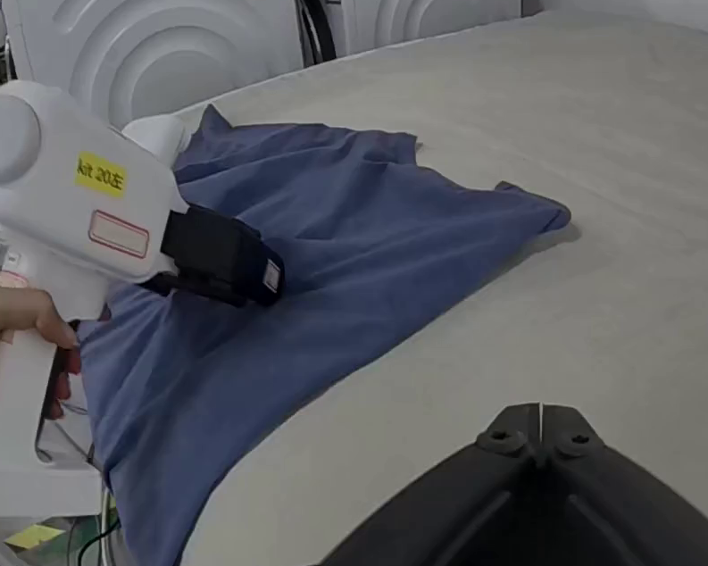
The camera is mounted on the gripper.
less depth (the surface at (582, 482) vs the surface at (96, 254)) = surface at (582, 482)
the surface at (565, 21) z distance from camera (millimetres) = 912
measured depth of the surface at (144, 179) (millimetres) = 252
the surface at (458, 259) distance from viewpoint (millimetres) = 338
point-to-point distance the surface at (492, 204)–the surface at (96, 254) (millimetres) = 274
